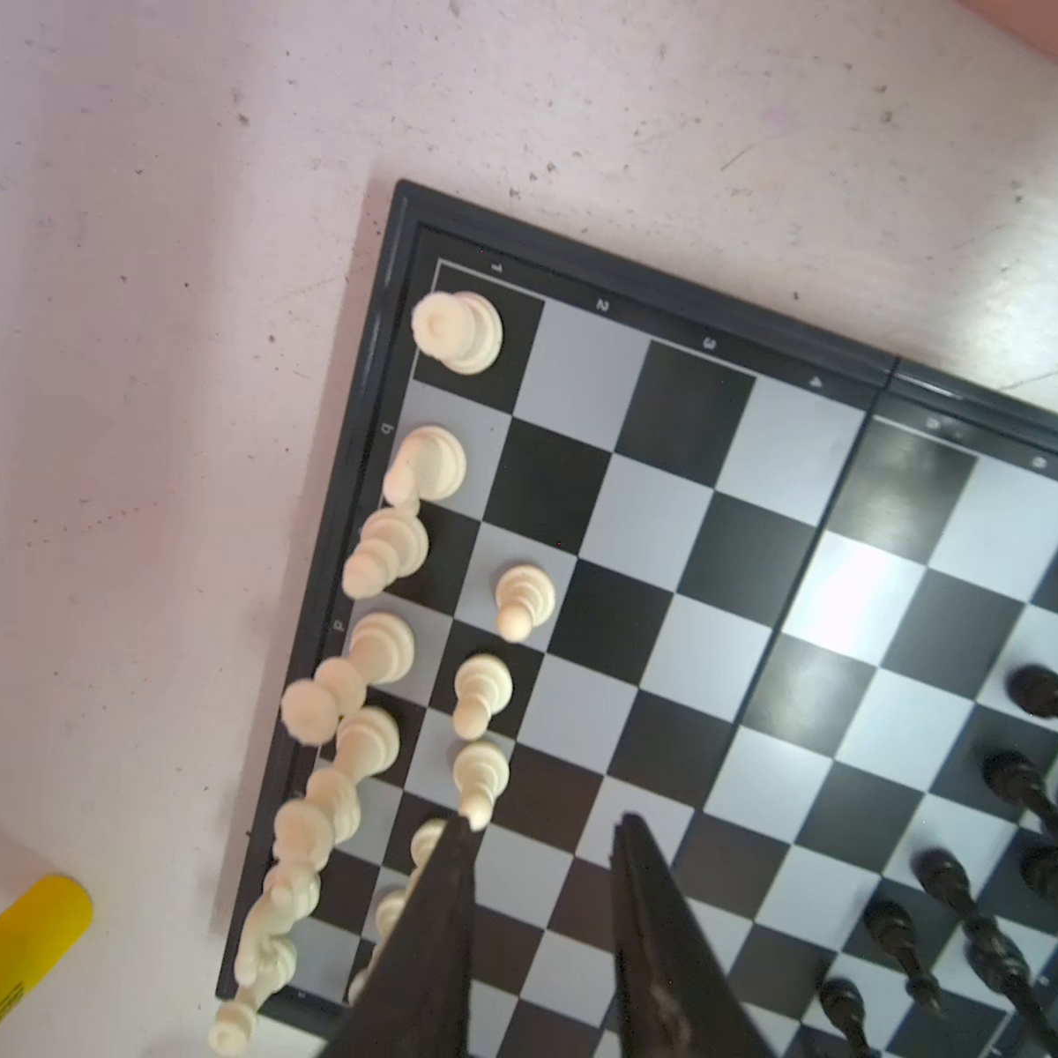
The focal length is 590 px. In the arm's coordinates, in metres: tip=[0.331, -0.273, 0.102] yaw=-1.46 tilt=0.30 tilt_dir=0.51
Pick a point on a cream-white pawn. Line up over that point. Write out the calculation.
Cream-white pawn: pixel (524, 585)
Going straight down, the gripper lands at: (561, 666)
Offset right in the image ≈ -0.008 m
Offset up in the image ≈ 0.024 m
Image right, in the arm's axes = (cos(yaw), sin(yaw)) = (cos(-1.46), sin(-1.46)) = (0.111, -0.994)
Image up, in the arm's axes = (-sin(yaw), cos(yaw)) = (0.994, 0.111)
Move = offset right · image right + offset up · image up = -0.008 · (0.111, -0.994) + 0.024 · (0.994, 0.111) = (0.023, 0.011) m
New position = tip + move = (0.331, -0.273) + (0.023, 0.011) = (0.354, -0.262) m
Distance to move = √(0.023² + 0.011²) = 0.025 m
Lined up to begin with (within 0.02 m)? 0.025 ≥ 0.02, so no
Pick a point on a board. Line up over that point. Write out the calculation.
Board: pixel (811, 531)
Going straight down, the gripper lands at: (561, 666)
Offset right in the image ≈ 0.064 m
Offset up in the image ≈ 0.037 m
Image right, in the arm's axes = (cos(yaw), sin(yaw)) = (cos(-1.46), sin(-1.46)) = (0.111, -0.994)
Image up, in the arm's axes = (-sin(yaw), cos(yaw)) = (0.994, 0.111)
Move = offset right · image right + offset up · image up = 0.064 · (0.111, -0.994) + 0.037 · (0.994, 0.111) = (0.044, -0.060) m
New position = tip + move = (0.331, -0.273) + (0.044, -0.060) = (0.375, -0.333) m
Distance to move = √(0.044² + (-0.060)²) = 0.074 m
Lined up to begin with (within 0.02 m)? 0.074 ≥ 0.02, so no
